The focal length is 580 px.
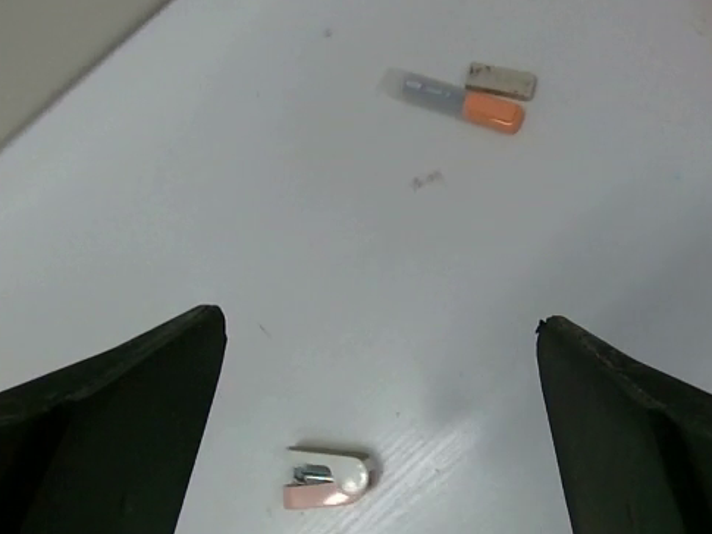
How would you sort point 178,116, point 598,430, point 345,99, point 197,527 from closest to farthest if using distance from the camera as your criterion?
point 598,430
point 197,527
point 345,99
point 178,116

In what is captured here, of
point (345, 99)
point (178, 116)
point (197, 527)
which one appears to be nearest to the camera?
point (197, 527)

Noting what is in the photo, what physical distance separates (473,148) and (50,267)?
384mm

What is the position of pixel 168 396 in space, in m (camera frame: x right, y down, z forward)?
(-0.038, 0.026, 0.120)

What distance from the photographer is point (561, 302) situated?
41.0cm

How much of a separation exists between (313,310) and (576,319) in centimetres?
19.9

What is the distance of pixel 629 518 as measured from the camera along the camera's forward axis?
86 mm

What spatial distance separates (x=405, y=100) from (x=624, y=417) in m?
0.421

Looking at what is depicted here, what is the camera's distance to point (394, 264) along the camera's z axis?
44.9 cm

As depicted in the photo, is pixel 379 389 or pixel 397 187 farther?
pixel 397 187

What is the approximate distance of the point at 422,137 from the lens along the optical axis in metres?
0.466

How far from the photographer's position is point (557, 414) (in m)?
0.127

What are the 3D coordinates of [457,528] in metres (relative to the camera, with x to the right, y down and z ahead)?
(0.070, 0.182, 0.396)

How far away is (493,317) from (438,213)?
0.302 feet

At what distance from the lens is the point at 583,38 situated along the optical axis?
448 millimetres

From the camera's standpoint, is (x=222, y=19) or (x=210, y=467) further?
(x=222, y=19)

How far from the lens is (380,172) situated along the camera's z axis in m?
0.468

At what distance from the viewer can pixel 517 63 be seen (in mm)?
458

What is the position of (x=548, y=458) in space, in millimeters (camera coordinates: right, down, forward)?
(133, 132, 390)

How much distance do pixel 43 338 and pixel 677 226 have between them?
0.523 m

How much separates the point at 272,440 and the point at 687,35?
0.450 meters

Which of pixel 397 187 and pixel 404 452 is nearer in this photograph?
pixel 404 452

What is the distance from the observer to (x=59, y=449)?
8.4 centimetres
